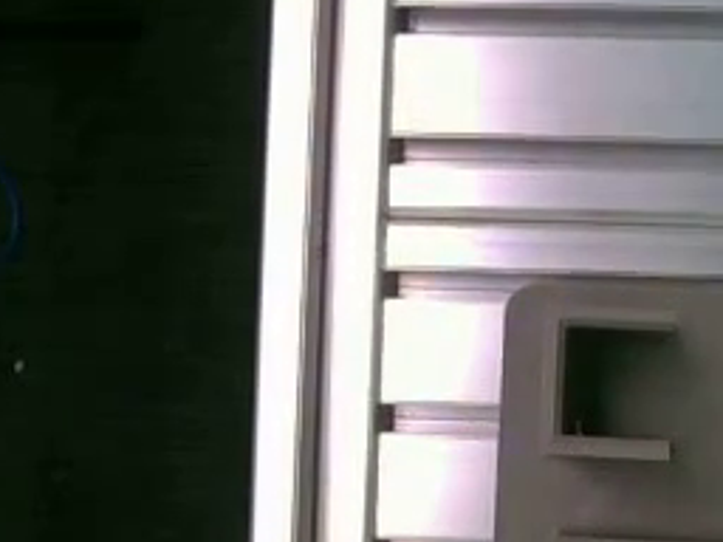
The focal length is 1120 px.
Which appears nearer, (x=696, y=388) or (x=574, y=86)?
(x=696, y=388)

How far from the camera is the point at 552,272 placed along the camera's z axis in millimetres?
329

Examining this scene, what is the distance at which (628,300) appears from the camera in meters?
0.32

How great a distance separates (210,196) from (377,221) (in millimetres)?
949

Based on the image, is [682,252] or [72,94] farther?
[72,94]

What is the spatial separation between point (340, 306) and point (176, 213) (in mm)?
960

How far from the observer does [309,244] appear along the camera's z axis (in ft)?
1.13

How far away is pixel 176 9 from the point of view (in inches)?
51.37

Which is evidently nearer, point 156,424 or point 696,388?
point 696,388

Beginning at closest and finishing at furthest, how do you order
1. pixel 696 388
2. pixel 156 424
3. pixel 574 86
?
pixel 696 388 < pixel 574 86 < pixel 156 424

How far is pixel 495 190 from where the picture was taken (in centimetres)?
33.6

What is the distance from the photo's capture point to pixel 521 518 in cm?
31.5

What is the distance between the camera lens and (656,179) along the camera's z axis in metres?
0.33

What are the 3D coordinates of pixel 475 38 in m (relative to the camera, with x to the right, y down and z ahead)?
(0.035, -0.070, 0.341)

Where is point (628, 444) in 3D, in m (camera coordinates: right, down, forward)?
(0.067, 0.044, 0.273)

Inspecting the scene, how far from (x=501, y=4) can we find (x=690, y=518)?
0.16 metres

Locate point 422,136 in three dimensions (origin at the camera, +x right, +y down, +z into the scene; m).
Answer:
(0.019, -0.040, 0.342)

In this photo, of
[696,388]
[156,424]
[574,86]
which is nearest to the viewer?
[696,388]

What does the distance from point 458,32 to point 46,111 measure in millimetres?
1055

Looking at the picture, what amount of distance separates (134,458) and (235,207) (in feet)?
0.96

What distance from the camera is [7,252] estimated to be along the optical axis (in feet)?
4.33

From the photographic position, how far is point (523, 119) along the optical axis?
33.5 centimetres
